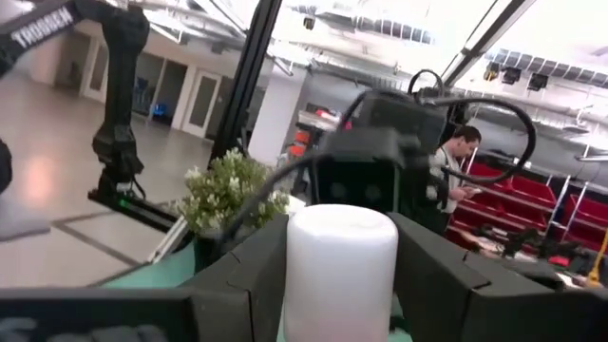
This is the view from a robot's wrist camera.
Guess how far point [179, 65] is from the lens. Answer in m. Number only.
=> 4.70
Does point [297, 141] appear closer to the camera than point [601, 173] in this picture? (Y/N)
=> Y
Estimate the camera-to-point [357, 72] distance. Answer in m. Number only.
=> 4.57
